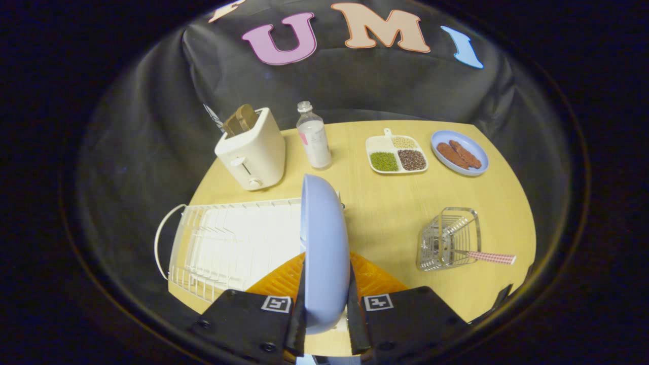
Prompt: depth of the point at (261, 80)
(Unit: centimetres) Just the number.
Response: 52.4

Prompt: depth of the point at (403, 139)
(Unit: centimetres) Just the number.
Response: 44.6

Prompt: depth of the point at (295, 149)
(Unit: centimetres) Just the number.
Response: 51.7

